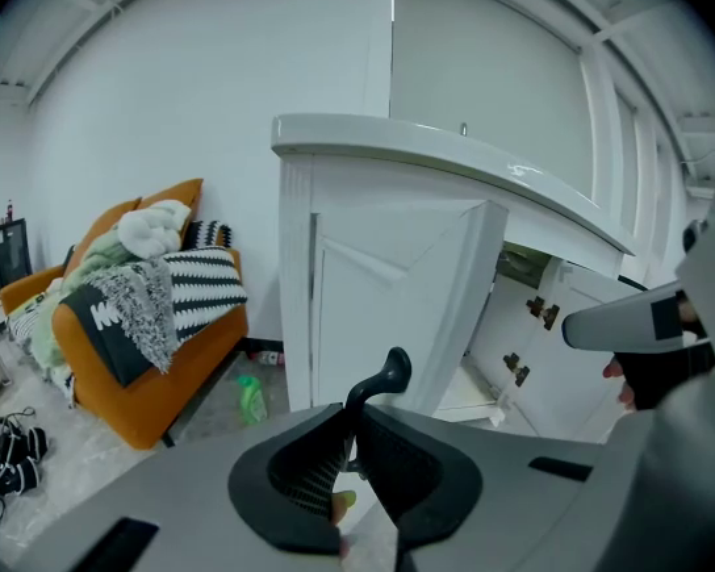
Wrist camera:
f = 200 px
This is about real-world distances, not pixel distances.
Pixel <496, 178> lies at a distance from pixel <245, 339> of about 1107 mm.
Pixel <188, 188> lies at a distance from pixel <216, 284> of about 463 mm.
Pixel <364, 395> lies at a distance from pixel <283, 366> of about 918 mm.
The depth at pixel <216, 284> is 540 mm.
From the lens, pixel <364, 395> is about 94 mm away.
The camera is separated from pixel <496, 178> by 270 mm.
